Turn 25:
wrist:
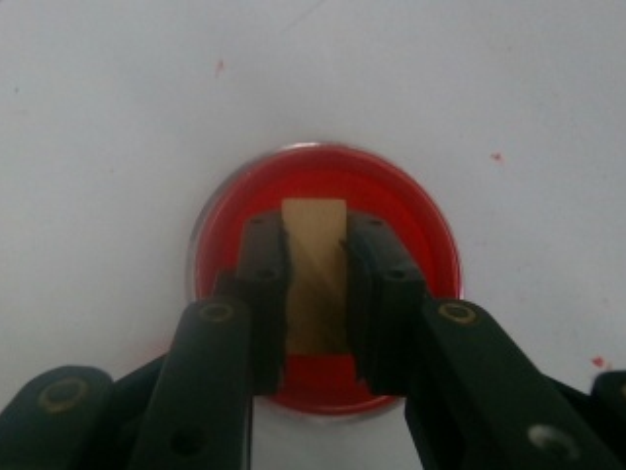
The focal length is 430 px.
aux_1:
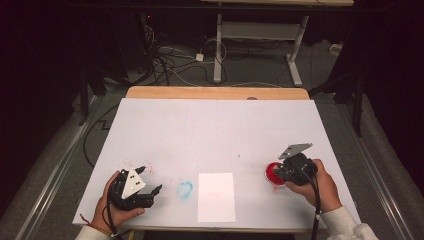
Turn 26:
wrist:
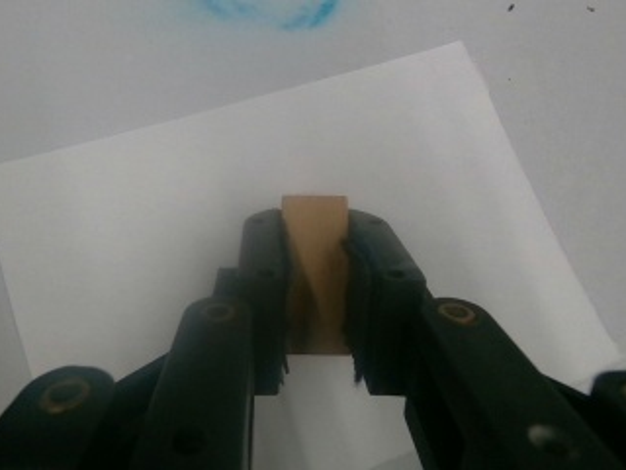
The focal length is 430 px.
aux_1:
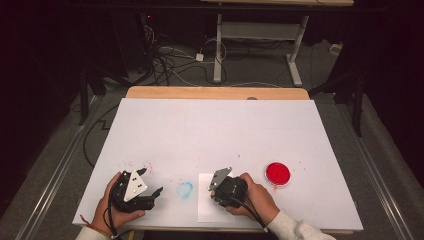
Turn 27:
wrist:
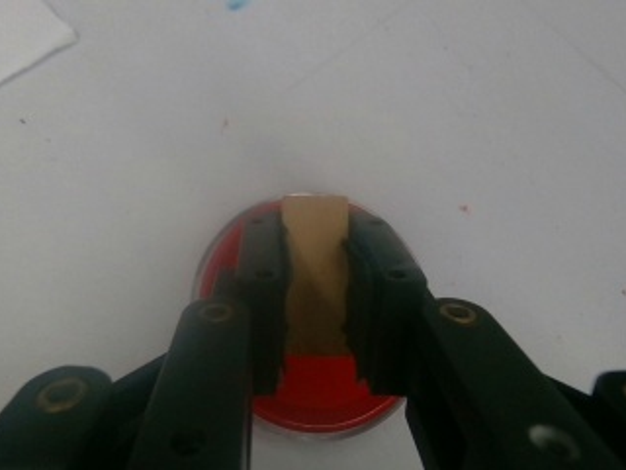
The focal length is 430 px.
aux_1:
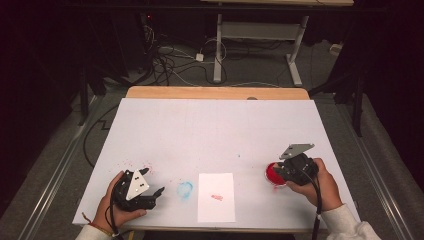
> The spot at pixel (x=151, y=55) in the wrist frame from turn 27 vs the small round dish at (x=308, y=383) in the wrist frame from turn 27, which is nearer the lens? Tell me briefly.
That would be the small round dish at (x=308, y=383) in the wrist frame from turn 27.
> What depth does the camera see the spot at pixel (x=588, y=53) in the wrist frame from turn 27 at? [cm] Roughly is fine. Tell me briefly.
Close to 22 cm.
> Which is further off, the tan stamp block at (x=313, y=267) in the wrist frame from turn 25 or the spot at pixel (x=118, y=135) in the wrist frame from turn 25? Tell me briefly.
Looks like the spot at pixel (x=118, y=135) in the wrist frame from turn 25.
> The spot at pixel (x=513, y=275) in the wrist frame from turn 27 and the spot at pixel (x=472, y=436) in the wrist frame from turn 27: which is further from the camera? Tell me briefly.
My answer is the spot at pixel (x=513, y=275) in the wrist frame from turn 27.
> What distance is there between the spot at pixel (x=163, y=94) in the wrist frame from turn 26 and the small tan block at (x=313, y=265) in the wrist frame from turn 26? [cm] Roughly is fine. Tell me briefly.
Close to 7 cm.
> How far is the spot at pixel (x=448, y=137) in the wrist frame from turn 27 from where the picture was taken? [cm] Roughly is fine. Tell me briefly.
About 19 cm.
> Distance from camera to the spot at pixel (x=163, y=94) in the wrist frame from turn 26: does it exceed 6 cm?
yes
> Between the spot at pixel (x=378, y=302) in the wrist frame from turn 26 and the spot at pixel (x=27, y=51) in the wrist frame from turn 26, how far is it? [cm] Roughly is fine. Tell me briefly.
Roughly 12 cm.
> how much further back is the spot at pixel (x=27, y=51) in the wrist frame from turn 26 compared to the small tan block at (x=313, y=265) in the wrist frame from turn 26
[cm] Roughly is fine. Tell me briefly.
The gap is 2 cm.
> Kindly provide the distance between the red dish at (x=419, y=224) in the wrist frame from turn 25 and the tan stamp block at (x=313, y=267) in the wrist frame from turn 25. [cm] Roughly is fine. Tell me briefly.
They're about 5 cm apart.
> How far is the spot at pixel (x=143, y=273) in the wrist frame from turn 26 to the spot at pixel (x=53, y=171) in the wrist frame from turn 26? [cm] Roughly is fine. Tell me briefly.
The distance is about 4 cm.
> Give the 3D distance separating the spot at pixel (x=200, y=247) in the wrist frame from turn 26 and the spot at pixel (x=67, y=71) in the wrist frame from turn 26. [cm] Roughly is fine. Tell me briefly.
Just about 6 cm.
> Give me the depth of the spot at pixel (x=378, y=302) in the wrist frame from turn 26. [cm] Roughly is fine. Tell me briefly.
Maybe 8 cm.
